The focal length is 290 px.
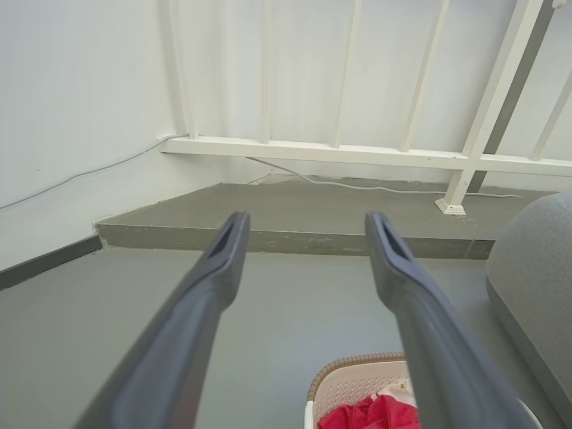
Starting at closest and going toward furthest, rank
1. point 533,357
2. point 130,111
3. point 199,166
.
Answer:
point 533,357
point 130,111
point 199,166

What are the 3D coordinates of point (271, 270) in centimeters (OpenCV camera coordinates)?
(-3.6, 14.0, 74.6)

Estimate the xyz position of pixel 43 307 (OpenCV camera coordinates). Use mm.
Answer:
(-516, 198, 624)

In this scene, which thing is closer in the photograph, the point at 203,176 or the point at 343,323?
the point at 343,323

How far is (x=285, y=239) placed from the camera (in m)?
0.776

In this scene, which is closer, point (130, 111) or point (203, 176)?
point (130, 111)

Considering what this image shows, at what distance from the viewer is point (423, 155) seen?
2.570 ft

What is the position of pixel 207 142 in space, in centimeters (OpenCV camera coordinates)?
(-20.6, -18.9, 76.5)

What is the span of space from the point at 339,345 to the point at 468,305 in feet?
1.109

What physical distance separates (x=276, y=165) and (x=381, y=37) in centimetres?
49.2

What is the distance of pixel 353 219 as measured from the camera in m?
0.829

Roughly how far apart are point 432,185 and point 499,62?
1.465 feet

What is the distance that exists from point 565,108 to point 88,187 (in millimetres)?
1230

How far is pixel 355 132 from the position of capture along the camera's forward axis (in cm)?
99.0

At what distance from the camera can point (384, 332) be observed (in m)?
0.614

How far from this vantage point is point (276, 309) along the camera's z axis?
0.651 meters

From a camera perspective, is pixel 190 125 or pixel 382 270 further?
pixel 190 125

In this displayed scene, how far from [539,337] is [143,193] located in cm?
92.0

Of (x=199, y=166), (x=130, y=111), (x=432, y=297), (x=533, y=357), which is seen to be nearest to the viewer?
(x=432, y=297)

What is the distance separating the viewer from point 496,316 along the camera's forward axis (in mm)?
645

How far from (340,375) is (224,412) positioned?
0.682 ft

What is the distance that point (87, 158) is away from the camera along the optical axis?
656 mm

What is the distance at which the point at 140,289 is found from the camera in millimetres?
676
